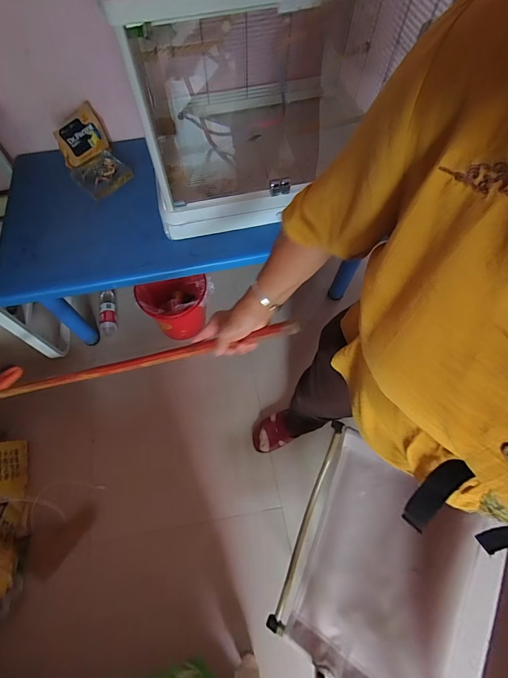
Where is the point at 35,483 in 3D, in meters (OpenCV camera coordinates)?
(-0.718, 0.449, 1.145)

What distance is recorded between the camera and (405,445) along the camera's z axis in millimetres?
400

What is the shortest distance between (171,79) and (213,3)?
1.991 ft

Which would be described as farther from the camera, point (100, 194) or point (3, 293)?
point (100, 194)

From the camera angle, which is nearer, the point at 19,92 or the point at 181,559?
the point at 19,92

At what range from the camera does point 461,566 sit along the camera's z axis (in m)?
0.791

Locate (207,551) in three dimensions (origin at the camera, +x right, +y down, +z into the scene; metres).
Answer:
(-0.158, 0.631, 1.166)

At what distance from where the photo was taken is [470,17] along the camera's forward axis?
0.181 metres

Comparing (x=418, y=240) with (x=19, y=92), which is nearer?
(x=418, y=240)

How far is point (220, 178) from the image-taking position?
999 millimetres

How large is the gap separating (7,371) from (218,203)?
0.799 metres

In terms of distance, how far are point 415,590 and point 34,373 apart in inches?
49.47

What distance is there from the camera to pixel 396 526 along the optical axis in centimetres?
85.3

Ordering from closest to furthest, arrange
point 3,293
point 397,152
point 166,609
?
point 397,152 → point 3,293 → point 166,609

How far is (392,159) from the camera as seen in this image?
0.247 meters

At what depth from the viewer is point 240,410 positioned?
1301 millimetres

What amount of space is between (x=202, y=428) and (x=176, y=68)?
1.175 m

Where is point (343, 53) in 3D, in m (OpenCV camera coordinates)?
(0.246, -0.803, 0.877)

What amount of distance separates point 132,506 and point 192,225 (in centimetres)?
91.4

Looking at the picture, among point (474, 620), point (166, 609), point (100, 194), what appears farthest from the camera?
point (166, 609)

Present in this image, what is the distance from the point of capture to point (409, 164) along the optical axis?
24.1 cm

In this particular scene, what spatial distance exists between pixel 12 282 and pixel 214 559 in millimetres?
1004

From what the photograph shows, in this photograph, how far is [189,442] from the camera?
4.186ft
